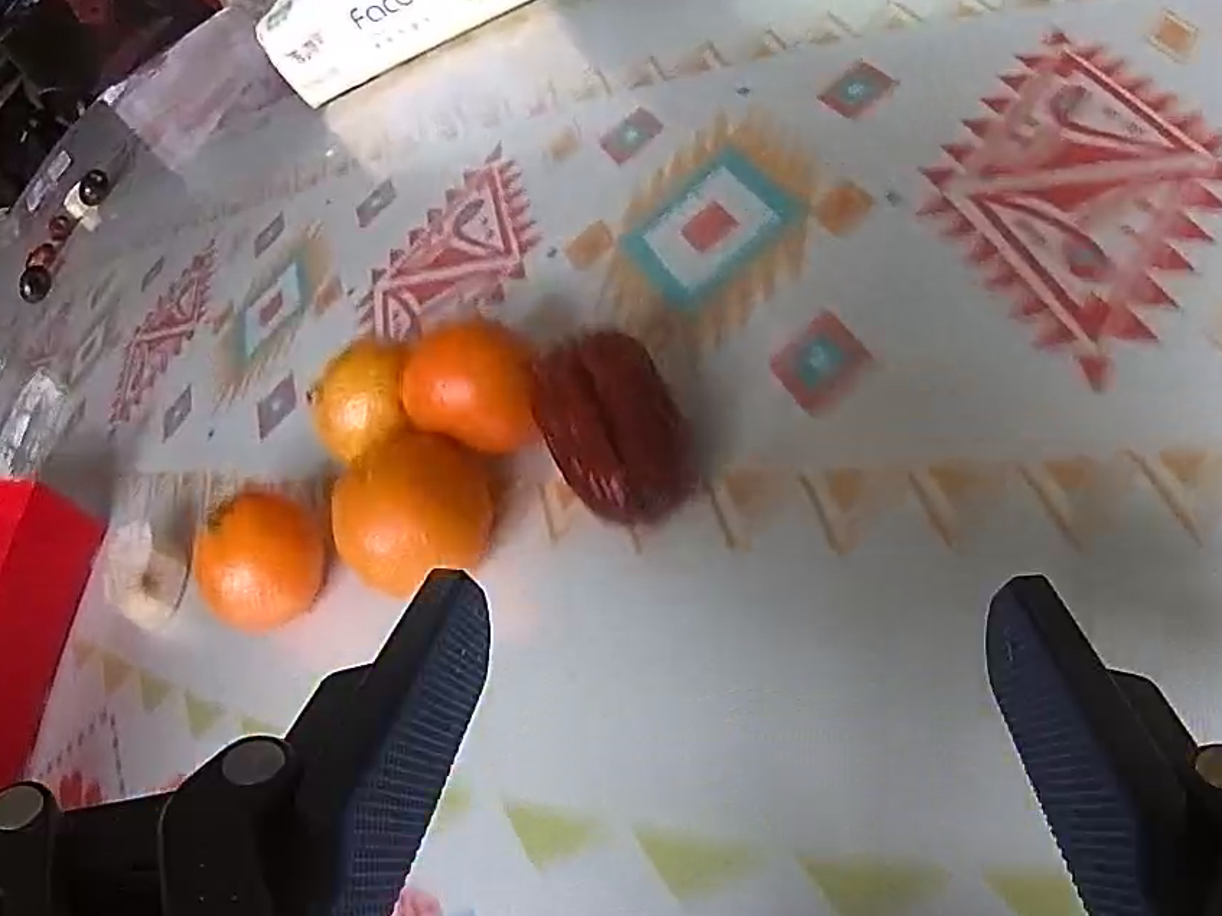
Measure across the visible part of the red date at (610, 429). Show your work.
Physical size ≈ 2.5 cm
Edge pixels: (553, 457), (674, 400)
Size in the image = sqrt((674 - 553)^2 + (457 - 400)^2) = 134 px
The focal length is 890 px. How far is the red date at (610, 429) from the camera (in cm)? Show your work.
Distance = focal length * physical size / size in the image = 890 * 2.5 / 134 = 16.6 cm
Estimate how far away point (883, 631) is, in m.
0.143
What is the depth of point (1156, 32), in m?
0.197
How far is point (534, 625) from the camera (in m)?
0.171
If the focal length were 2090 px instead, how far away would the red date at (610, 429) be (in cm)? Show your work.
Distance = focal length * physical size / size in the image = 2090 * 2.5 / 134 = 39.0 cm
